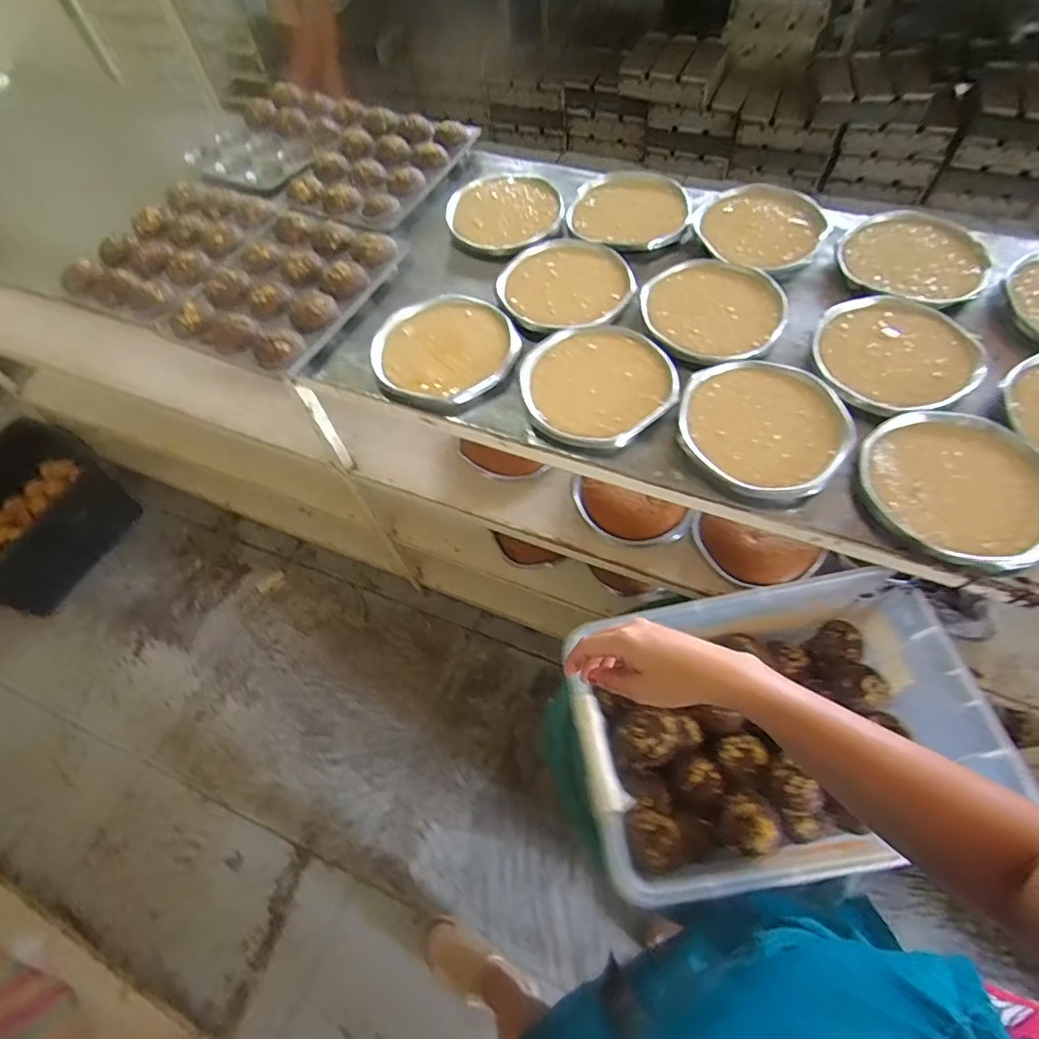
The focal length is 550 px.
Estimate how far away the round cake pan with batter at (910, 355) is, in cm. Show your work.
Opposite edges: (810, 353), (986, 354)
True size ≈ 23.1 cm
Apparent size = √((986 − 810)² + (354 − 353)²) = 176 px
Depth = focal length × true size ÷ apparent size = 550 × 23.1 ÷ 176 = 72.2 cm
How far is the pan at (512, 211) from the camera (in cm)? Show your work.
Opposite edges: (445, 216), (564, 216)
True size ≈ 20.5 cm
Apparent size = 564 − 445 = 119 px
Depth = focal length × true size ÷ apparent size = 550 × 20.5 ÷ 119 = 94.7 cm
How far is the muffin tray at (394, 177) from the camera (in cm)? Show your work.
Opposite edges: (285, 195), (479, 132)
True size ≈ 37.8 cm
Apparent size = √((479 − 285)² + (195 − 132)²) = 204 px
Depth = focal length × true size ÷ apparent size = 550 × 37.8 ÷ 204 = 101.9 cm
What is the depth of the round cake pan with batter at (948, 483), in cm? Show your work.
Opposite edges: (858, 485), (1038, 485)
True size ≈ 19.9 cm
Apparent size = 1038 − 858 = 180 px
Depth = focal length × true size ÷ apparent size = 550 × 19.9 ÷ 180 = 60.8 cm
